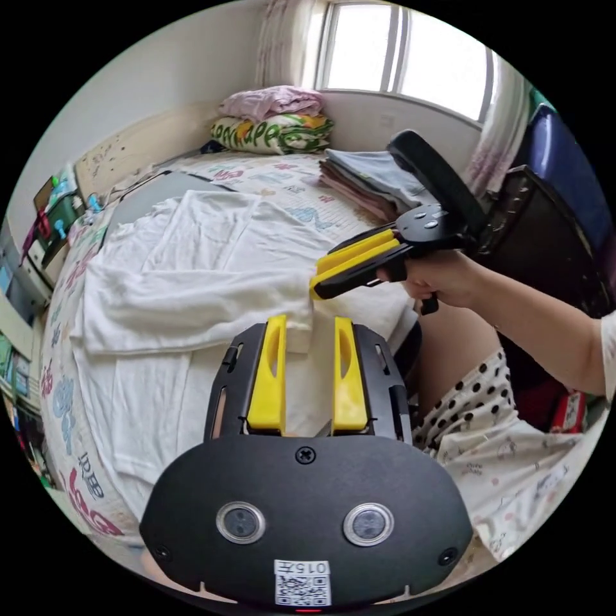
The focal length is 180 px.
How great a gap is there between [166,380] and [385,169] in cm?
123.1

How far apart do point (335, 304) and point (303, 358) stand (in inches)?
5.44

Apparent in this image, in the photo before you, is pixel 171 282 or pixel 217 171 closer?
pixel 171 282

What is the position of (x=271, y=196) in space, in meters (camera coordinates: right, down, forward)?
(-0.194, -0.594, 0.777)

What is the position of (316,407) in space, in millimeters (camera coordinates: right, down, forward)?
(10, 169, 309)

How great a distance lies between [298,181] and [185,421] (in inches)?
48.09

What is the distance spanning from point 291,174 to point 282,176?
80 mm

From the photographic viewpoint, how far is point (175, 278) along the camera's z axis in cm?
37.8

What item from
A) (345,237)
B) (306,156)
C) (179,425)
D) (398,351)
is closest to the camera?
(179,425)

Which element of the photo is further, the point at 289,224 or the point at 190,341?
the point at 289,224

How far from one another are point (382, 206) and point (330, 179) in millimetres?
409

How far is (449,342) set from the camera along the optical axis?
43.9 cm

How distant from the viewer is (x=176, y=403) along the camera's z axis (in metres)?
0.257

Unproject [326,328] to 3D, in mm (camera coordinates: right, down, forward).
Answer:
(34, 27, 373)

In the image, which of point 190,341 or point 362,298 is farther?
point 362,298

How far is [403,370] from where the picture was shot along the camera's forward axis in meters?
0.366

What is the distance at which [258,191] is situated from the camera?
0.802 meters

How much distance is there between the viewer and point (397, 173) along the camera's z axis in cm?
71.1

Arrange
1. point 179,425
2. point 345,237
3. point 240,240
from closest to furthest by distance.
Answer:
point 179,425 < point 240,240 < point 345,237

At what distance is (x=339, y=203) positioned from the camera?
2.571ft

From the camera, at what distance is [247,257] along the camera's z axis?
1.459ft

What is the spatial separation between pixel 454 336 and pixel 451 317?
62 millimetres

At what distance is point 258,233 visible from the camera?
0.507m
